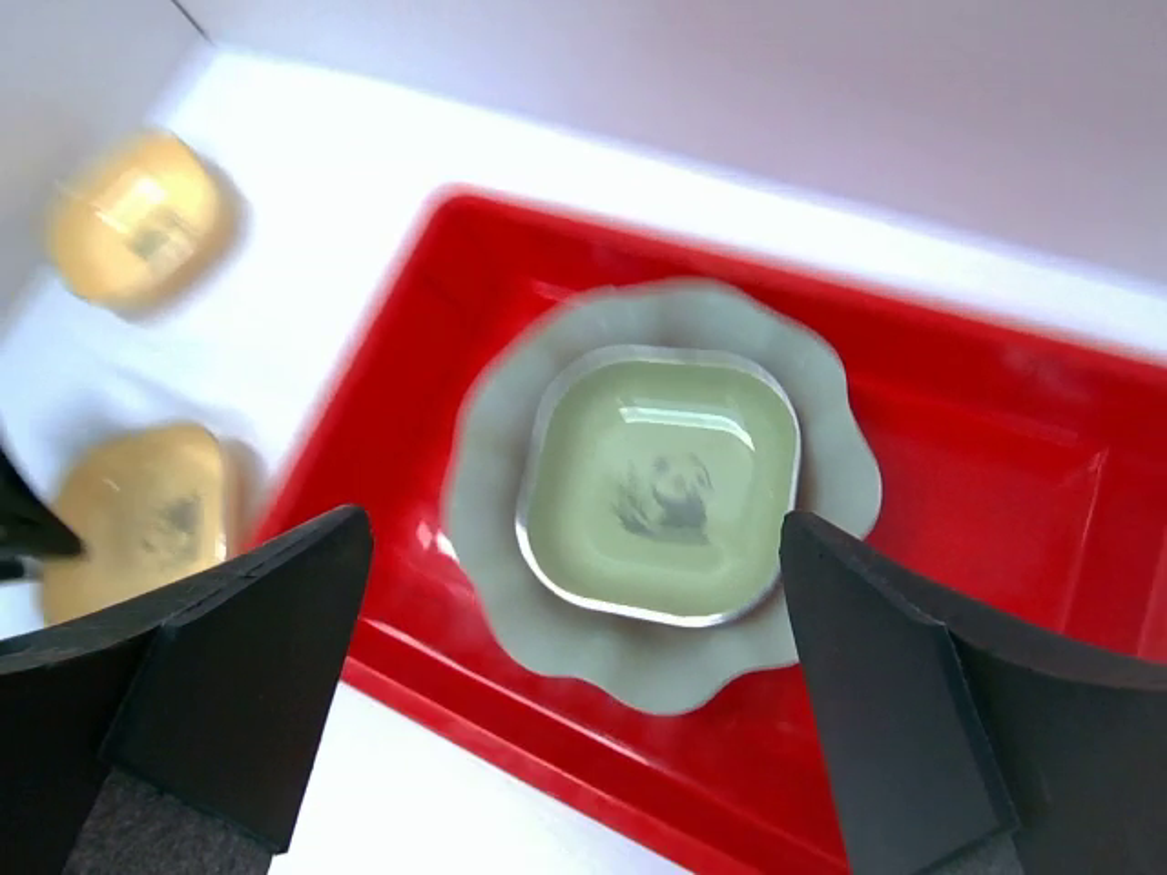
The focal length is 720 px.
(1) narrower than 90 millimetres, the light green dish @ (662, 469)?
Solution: No
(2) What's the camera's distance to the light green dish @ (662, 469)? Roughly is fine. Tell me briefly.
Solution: That's 407 millimetres.
